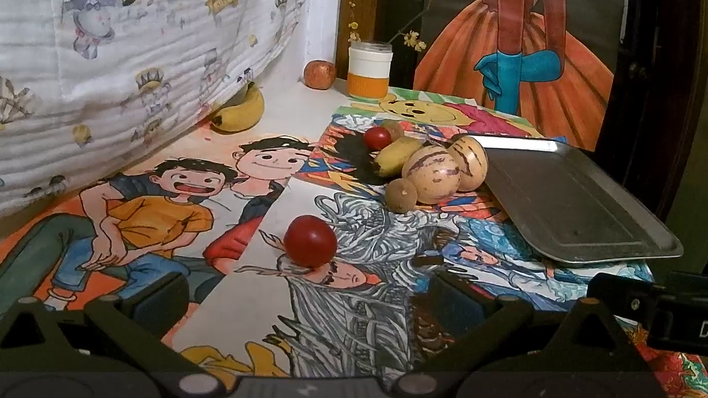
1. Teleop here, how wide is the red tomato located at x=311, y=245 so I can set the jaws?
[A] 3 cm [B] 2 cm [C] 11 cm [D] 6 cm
A
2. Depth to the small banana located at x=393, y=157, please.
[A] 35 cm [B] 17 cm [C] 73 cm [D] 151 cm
A
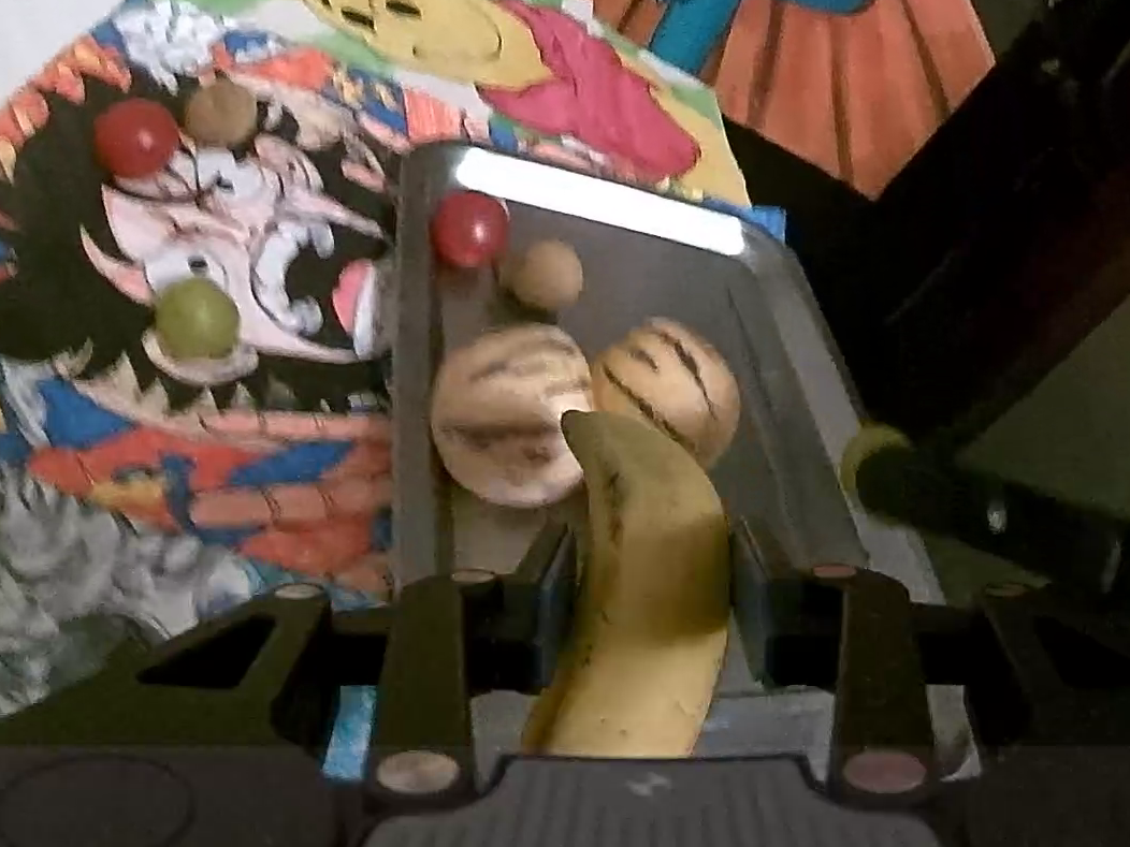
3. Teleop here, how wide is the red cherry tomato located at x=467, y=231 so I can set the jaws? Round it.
3 cm
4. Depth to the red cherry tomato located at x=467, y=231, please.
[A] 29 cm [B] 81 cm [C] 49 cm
A
